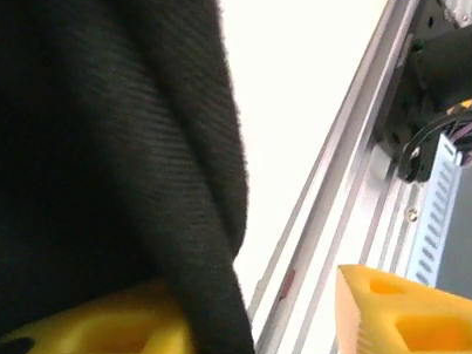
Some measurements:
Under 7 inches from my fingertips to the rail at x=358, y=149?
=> no
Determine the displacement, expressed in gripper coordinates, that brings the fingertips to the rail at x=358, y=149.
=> right 2.6 inches; down 4.0 inches; forward 9.1 inches
